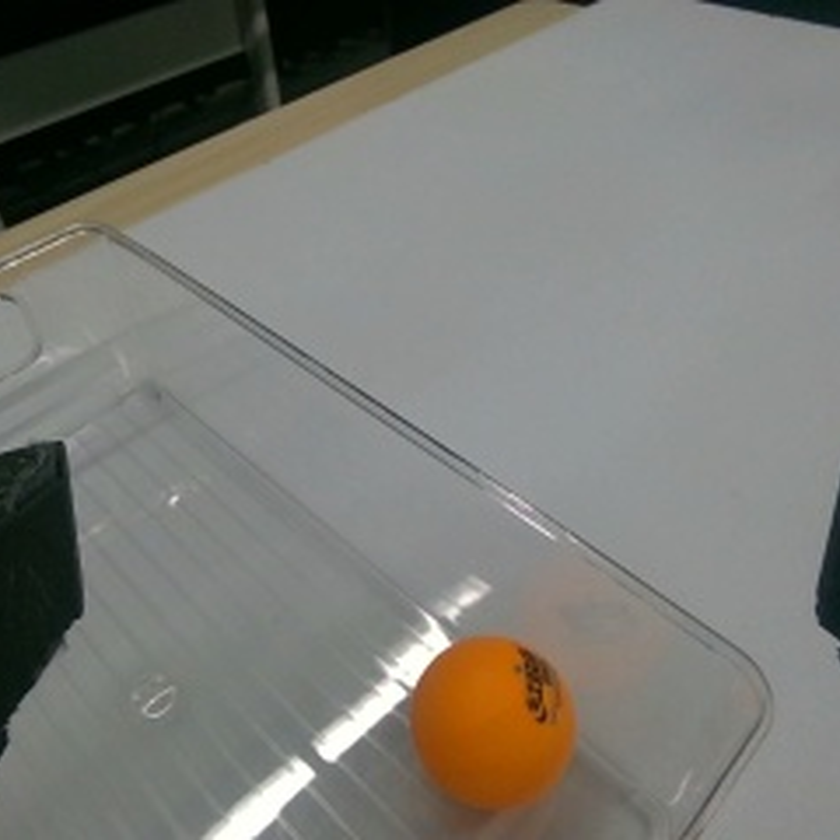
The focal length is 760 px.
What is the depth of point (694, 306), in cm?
34.2
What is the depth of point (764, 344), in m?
0.321
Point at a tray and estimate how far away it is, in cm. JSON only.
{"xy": [306, 547], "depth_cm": 26.1}
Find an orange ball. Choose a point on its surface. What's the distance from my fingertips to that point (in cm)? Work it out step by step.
Where the fingertips would meet: pixel (446, 470), depth ≈ 11.4 cm
Orange ball: pixel (491, 701), depth ≈ 17.4 cm
Forward = object depth - fingertip depth = 17.4 - 11.4 = 6.0 cm
Right of the fingertips ≈ 1.6 cm
Down from the fingertips ≈ 5.7 cm
Distance = sqrt(forward^2 + right^2 + down^2) = sqrt(6.0^2 + 1.6^2 + 5.7^2) = 8.4 cm
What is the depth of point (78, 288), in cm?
34.8
